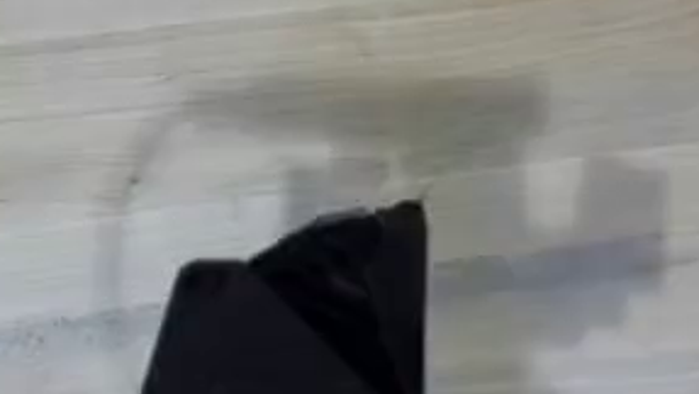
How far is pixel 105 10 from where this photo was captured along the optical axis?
0.46 meters

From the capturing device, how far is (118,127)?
46.1cm

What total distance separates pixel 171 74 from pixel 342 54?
0.09 metres

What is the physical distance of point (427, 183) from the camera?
46.0cm

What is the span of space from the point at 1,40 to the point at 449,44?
22.6cm

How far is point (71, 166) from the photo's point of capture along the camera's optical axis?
46.2 centimetres

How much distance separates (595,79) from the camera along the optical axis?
0.46 metres

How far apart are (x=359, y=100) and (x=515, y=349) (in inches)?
6.05

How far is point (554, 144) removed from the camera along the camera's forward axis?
1.501 feet

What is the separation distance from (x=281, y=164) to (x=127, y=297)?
0.10 metres

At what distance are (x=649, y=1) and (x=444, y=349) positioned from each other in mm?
213

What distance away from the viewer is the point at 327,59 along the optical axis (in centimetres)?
45.7

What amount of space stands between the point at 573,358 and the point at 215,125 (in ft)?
0.73

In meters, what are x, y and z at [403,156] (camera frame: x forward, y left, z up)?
(0.459, -0.028, 0.021)

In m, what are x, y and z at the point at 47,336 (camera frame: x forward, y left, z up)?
(0.467, 0.151, -0.070)

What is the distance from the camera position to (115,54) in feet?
1.50

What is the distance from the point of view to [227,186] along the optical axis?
46.2cm

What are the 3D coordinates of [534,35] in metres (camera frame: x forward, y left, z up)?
(0.455, -0.097, 0.085)
